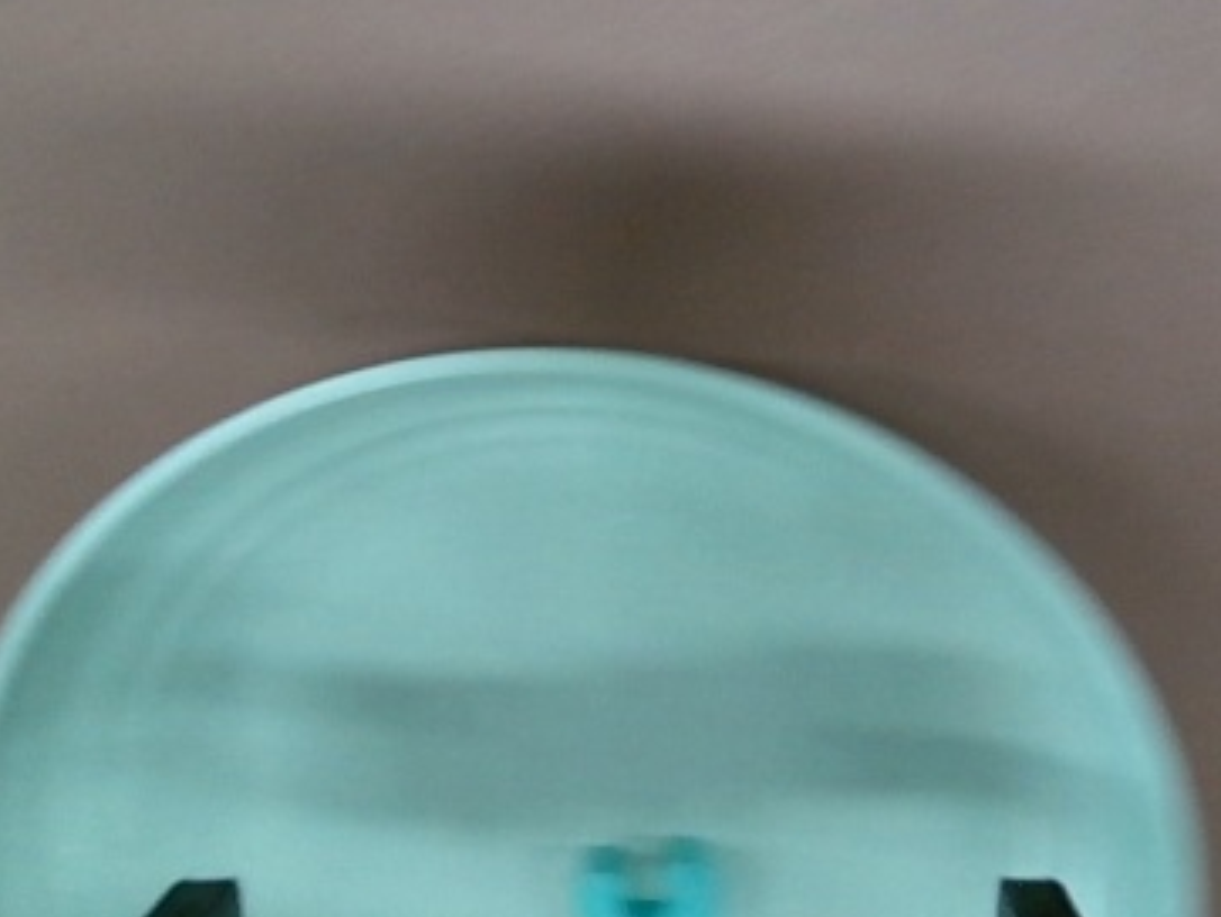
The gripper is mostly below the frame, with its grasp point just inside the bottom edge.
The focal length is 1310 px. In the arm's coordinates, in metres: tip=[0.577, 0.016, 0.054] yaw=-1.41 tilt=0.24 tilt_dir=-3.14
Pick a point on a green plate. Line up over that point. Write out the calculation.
Green plate: at (615, 713)
Where the gripper would land: (655, 686)
Error right in the image ≈ -0.007 m
Error up in the image ≈ -0.005 m
Image right, in the arm's axes = (cos(yaw), sin(yaw)) = (cos(-1.41), sin(-1.41)) = (0.160, -0.987)
Image up, in the arm's axes = (-sin(yaw), cos(yaw)) = (0.987, 0.160)
Move = error right × image right + error up × image up = -0.007 × (0.160, -0.987) + (-0.005) × (0.987, 0.160) = (-0.006, 0.006) m
Target = tip + move = (0.577, 0.016) + (-0.006, 0.006) = (0.571, 0.022) m
Distance to move = √((-0.006)² + 0.006²) = 0.008 m
Lined up to begin with (within 0.02 m)? 0.008 < 0.02, so yes
